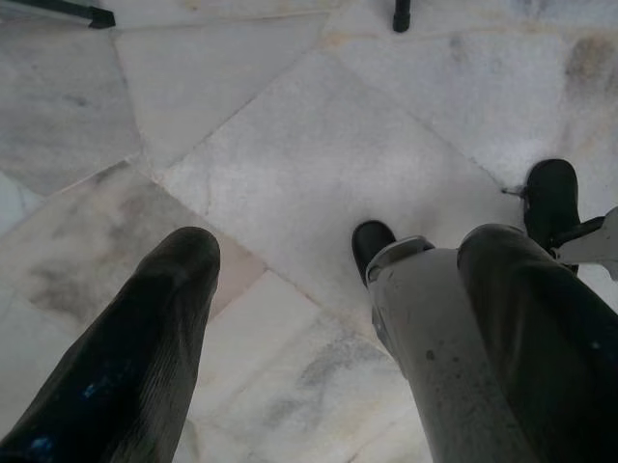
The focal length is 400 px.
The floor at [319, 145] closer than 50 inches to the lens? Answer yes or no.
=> Yes.
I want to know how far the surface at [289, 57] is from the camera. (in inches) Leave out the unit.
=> 22.5
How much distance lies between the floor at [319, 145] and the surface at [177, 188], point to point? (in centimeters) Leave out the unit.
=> 23.0
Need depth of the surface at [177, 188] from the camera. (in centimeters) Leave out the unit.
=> 60.3
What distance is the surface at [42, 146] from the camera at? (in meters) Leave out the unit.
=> 0.601
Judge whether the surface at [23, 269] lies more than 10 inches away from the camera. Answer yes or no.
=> Yes.
